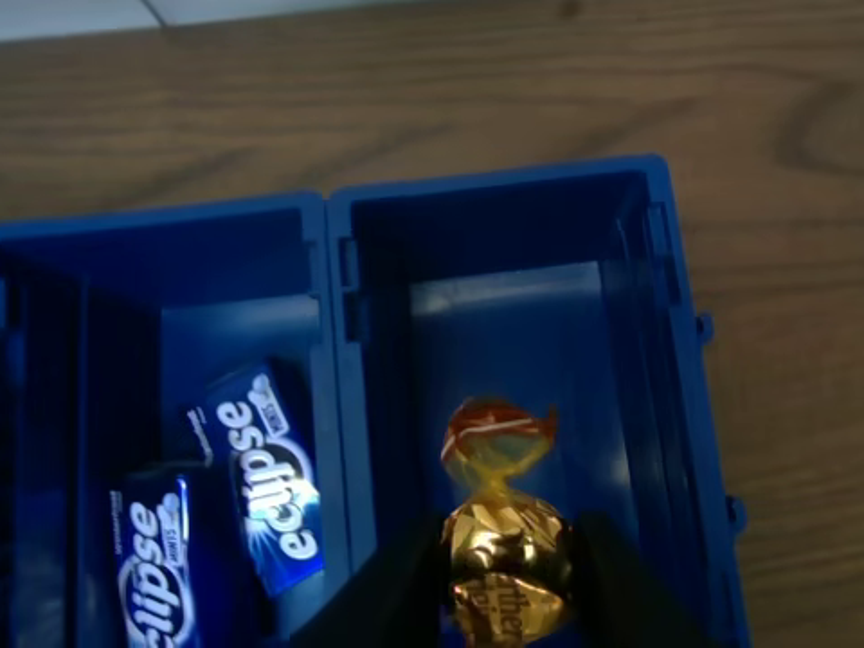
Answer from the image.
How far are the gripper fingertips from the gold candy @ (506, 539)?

2.0 cm

